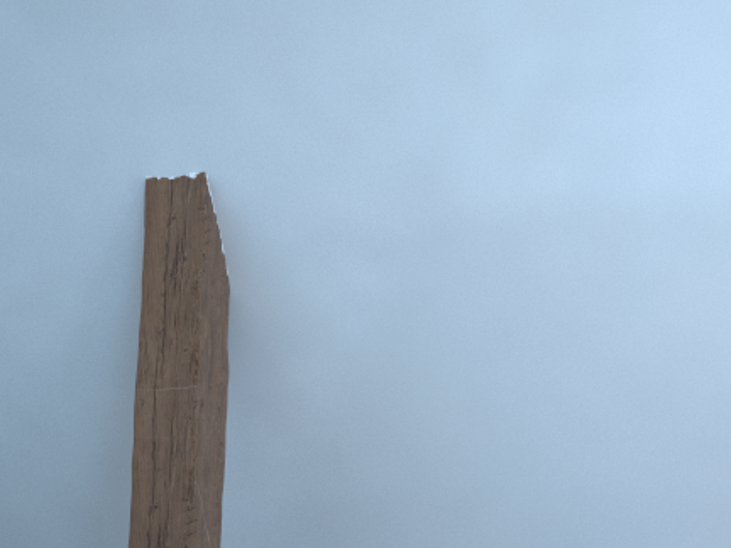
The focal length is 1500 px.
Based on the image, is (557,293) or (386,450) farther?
(386,450)

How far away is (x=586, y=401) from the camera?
335 centimetres

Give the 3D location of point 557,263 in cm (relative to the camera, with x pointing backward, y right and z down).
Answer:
(-323, 41, -2)

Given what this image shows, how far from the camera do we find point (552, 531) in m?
3.52

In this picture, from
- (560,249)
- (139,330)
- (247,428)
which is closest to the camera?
(560,249)

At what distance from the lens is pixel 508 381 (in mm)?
3392

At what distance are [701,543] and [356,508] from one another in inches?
33.5

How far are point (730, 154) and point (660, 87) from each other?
0.20 metres

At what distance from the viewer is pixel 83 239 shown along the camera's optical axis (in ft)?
11.8

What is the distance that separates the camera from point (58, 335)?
375 centimetres

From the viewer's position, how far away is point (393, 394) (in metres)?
3.51

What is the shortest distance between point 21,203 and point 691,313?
5.16ft

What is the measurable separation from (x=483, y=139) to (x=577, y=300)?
1.33ft

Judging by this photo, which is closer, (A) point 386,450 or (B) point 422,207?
(B) point 422,207

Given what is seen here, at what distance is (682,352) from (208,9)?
48.9 inches

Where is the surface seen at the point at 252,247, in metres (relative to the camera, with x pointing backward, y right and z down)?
(-3.47, -0.25, -0.06)

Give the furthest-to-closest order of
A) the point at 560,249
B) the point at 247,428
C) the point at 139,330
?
1. the point at 247,428
2. the point at 139,330
3. the point at 560,249

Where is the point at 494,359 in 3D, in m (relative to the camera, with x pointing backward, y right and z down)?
(-3.38, 0.29, 0.19)

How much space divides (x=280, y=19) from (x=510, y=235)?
2.16ft

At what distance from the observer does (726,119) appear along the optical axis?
9.78ft

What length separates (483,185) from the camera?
3217 mm

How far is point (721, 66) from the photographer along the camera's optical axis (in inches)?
116
